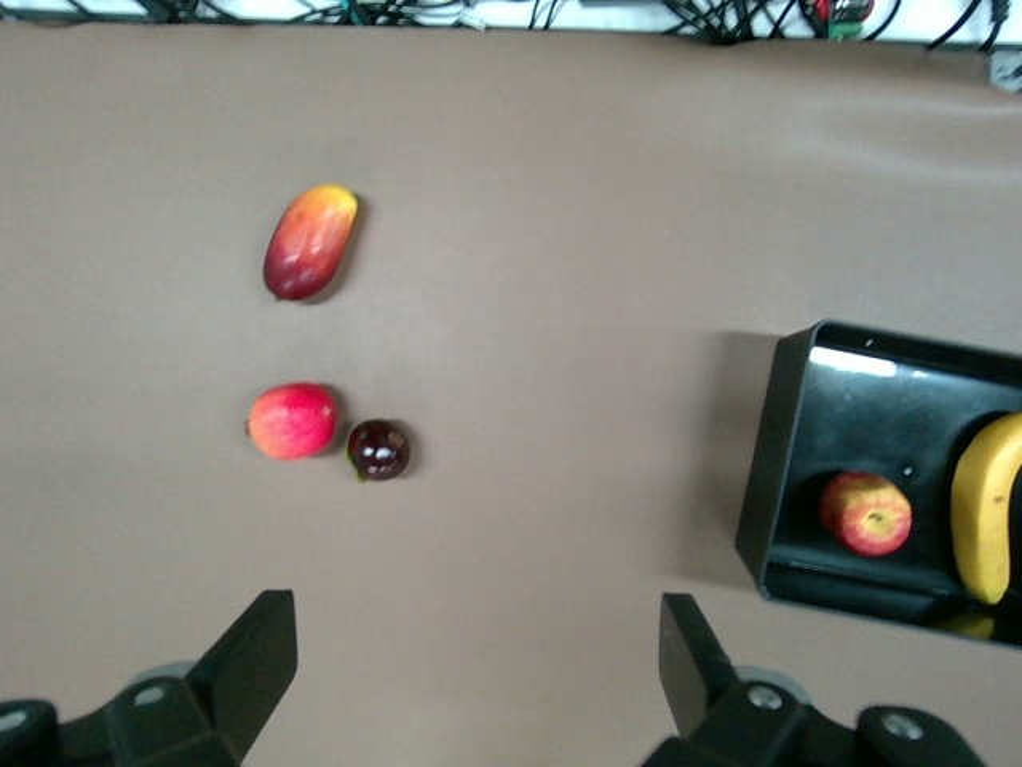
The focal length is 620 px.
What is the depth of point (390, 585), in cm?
63.8
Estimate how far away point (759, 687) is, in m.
0.107
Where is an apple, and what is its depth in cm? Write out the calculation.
Position in the image: (864, 510)
Opposite edges: (865, 473), (865, 555)
Size in the image = 555 - 473 = 82 px
Real size ~ 7.3 cm
Distance = focal length * real size / size in the image = 620 * 7.3 / 82 = 55.2 cm
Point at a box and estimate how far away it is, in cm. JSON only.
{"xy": [885, 403], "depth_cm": 60.4}
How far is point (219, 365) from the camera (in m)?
0.635
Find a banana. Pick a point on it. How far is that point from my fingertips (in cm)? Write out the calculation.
Where the fingertips would meet: pixel (477, 624), depth ~ 16.4 cm
Banana: pixel (987, 467), depth ~ 55.5 cm
Forward = object depth - fingertip depth = 55.5 - 16.4 = 39.1 cm
Right of the fingertips ~ 43.7 cm
Down from the fingertips ~ 0.7 cm
Straight-line distance = sqrt(forward**2 + right**2 + down**2) = sqrt(39.1**2 + 43.7**2 + 0.7**2) = 58.6 cm
